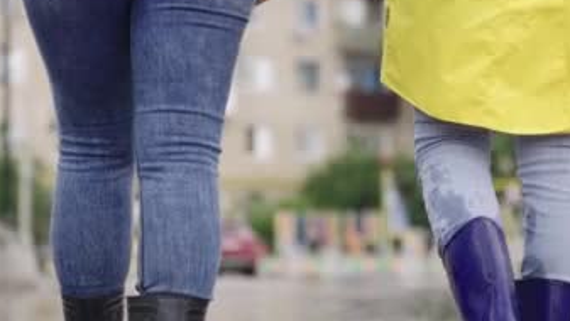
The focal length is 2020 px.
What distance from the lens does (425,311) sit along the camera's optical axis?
41.4ft

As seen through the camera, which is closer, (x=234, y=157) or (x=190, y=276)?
(x=190, y=276)

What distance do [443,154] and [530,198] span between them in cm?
21

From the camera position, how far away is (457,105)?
4.38 m

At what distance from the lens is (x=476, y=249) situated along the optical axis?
4.28 m

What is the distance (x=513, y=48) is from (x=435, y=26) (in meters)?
0.18

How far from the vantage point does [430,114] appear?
14.5 feet

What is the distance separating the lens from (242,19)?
417 cm

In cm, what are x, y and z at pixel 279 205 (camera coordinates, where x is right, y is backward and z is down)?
(-19, -7605, 169)

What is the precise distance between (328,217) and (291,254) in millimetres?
11832

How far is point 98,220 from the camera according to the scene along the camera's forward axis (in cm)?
448

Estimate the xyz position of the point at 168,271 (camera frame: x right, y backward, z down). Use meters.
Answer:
(-0.23, -4.05, 0.22)

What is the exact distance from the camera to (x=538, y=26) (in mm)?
4400

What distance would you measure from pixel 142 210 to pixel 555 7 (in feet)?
3.35

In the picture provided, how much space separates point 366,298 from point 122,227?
13.3m

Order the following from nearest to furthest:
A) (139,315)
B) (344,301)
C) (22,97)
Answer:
1. (139,315)
2. (344,301)
3. (22,97)

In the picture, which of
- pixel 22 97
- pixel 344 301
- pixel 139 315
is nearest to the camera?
pixel 139 315

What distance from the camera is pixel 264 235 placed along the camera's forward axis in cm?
7603

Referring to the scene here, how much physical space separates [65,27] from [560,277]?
1.20 meters

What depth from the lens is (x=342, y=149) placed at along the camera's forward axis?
78.3m

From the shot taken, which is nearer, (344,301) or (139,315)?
(139,315)

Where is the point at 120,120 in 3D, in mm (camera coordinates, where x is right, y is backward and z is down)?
(-359, -4422, -87)
